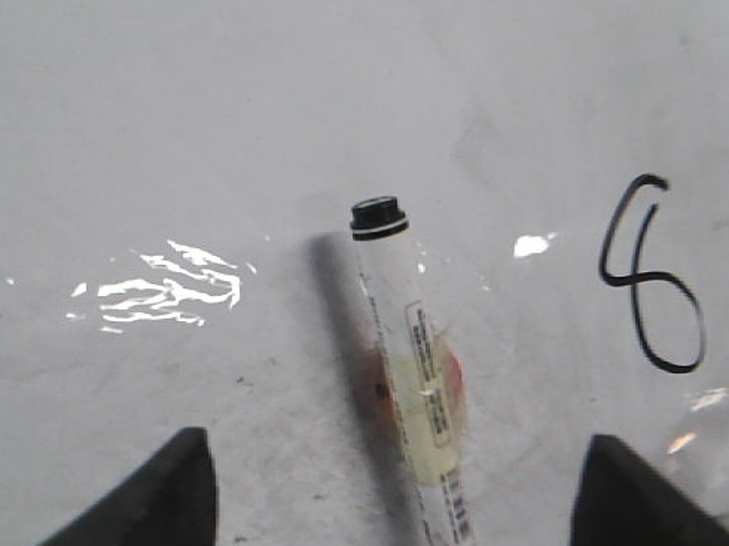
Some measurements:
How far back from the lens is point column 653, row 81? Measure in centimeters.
About 28.3 cm
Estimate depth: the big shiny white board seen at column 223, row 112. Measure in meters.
About 0.197 m
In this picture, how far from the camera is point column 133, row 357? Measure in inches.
About 7.5 in
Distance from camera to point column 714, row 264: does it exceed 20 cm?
Yes
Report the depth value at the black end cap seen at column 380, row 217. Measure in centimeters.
About 19.7 cm
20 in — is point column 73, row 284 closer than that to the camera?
Yes
